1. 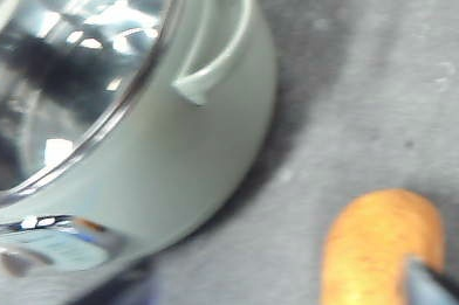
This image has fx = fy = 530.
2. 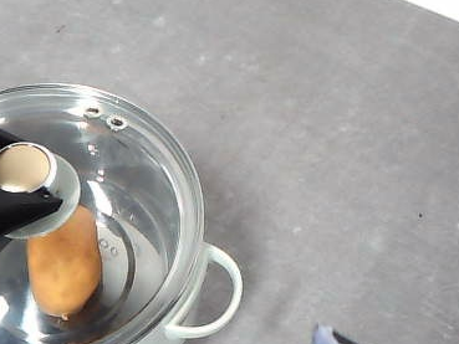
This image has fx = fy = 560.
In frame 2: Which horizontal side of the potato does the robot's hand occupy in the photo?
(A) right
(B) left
(A) right
